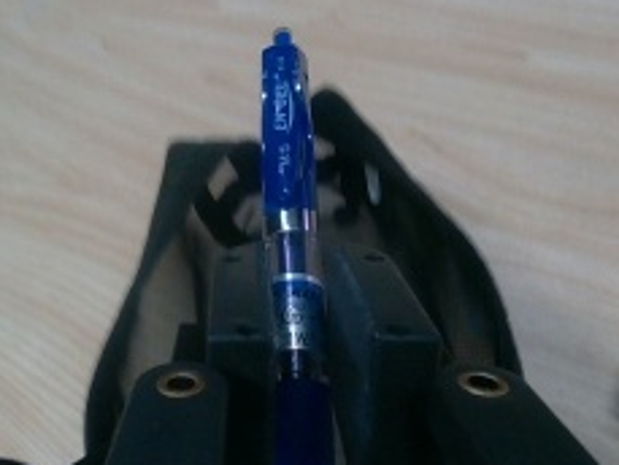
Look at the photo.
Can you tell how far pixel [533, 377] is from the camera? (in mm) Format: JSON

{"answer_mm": 191}

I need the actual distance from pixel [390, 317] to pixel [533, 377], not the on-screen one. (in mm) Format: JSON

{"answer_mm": 129}

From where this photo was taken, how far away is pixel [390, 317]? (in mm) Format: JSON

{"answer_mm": 81}

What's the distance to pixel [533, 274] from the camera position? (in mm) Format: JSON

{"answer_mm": 212}

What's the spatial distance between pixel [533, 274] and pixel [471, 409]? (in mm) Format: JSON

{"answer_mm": 153}

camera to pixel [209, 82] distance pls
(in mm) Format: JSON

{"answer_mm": 311}

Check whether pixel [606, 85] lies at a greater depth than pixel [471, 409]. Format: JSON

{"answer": true}

